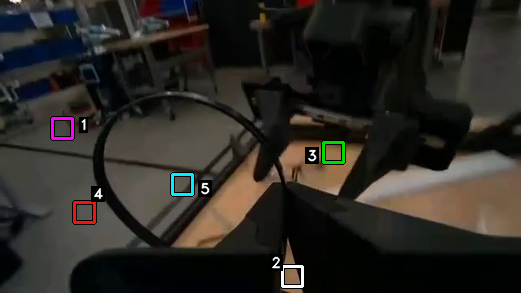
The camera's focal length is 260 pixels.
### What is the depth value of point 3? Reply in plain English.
I'd say 2 feet.

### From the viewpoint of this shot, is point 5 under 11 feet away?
yes

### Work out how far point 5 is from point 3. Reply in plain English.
approx 6 feet

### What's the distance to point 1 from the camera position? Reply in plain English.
12 feet, roughly.

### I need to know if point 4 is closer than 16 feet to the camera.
yes

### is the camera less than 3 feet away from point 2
yes

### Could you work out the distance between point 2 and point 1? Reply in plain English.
My estimate is 15 feet.

